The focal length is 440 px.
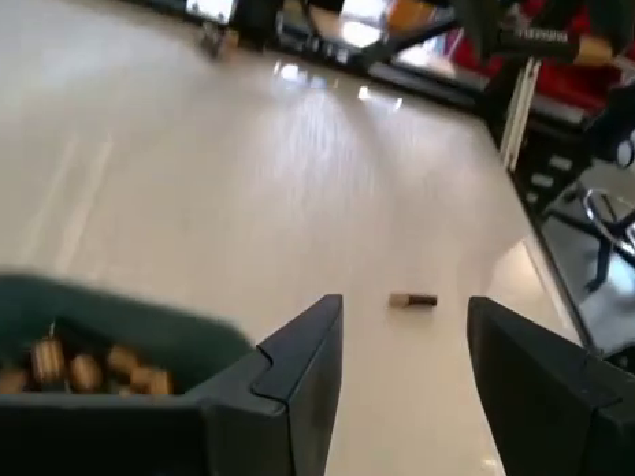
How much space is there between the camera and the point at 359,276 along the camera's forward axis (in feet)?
1.26

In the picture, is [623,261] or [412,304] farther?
[623,261]

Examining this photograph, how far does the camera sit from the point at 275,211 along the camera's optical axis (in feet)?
1.32

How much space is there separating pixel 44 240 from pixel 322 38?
0.43 metres

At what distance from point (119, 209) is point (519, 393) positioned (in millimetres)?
337

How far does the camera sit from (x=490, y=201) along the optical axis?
52.5 centimetres

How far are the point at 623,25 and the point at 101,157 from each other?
1.196ft

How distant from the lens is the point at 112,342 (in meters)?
0.26

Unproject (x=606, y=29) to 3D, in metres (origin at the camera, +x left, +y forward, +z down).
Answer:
(-0.103, 0.149, -0.074)

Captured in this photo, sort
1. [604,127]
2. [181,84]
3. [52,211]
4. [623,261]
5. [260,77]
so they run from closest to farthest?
[52,211], [181,84], [260,77], [604,127], [623,261]

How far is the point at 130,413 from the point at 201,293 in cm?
30.1

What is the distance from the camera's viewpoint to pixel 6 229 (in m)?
0.31

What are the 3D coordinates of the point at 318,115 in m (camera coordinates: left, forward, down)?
(-0.002, 0.518, -0.142)

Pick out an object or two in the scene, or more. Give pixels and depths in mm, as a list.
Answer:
- lone battery (413, 302): 384 mm

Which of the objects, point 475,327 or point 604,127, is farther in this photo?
point 604,127

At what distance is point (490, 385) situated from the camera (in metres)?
0.08

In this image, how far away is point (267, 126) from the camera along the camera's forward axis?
0.47 meters

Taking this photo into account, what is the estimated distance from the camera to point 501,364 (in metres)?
0.08
